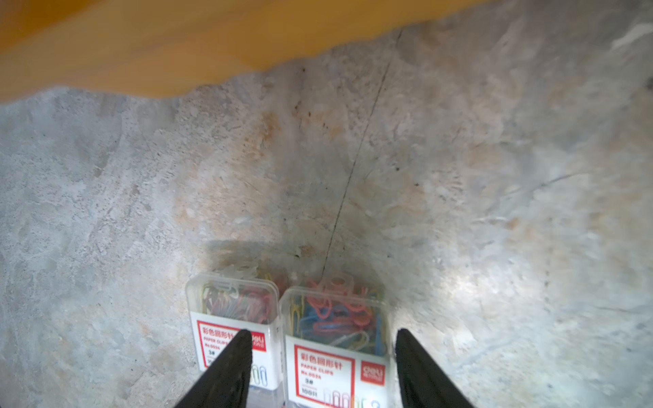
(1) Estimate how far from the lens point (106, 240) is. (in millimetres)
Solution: 168 millimetres
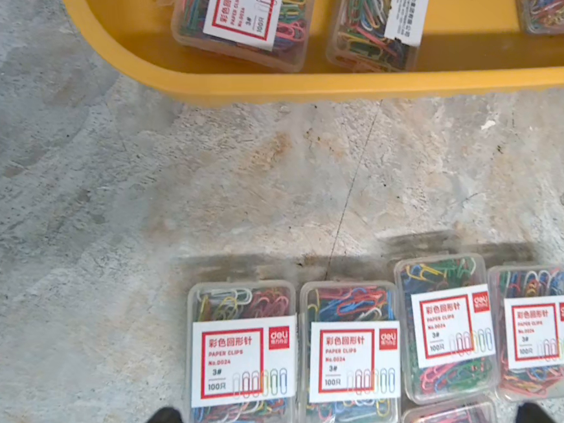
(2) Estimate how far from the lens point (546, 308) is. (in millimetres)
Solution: 231 millimetres
